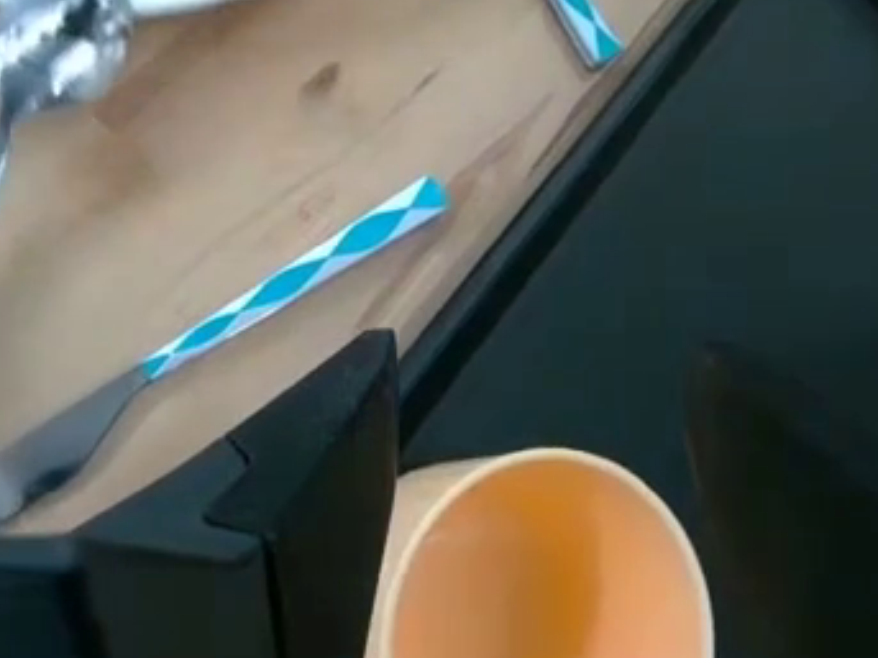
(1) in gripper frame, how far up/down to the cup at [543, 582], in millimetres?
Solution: 143 mm down
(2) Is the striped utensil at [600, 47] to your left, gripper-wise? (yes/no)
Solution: no
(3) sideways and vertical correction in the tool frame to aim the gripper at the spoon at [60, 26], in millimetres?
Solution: 144 mm to the left / 24 mm up
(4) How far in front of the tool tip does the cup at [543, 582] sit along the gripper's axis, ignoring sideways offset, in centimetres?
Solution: 11.3 cm
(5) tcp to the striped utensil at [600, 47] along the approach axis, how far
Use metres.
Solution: 0.270 m
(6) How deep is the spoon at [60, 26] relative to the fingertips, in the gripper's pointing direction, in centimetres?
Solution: 17.8 cm
